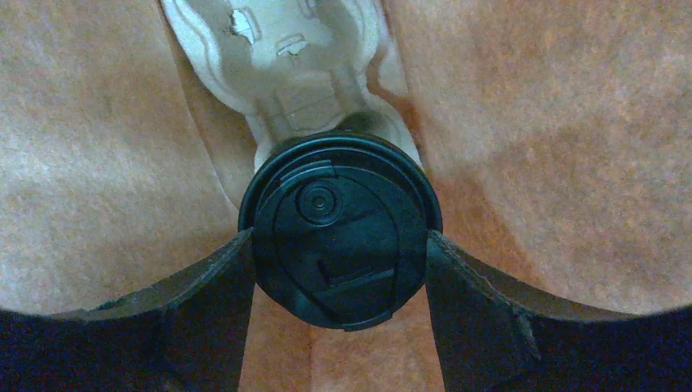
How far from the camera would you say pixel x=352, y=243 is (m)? 0.139 m.
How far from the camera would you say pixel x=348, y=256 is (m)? 0.139 m.
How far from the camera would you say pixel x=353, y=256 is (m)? 0.139 m.
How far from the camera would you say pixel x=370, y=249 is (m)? 0.140 m.
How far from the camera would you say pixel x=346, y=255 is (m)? 0.138 m.
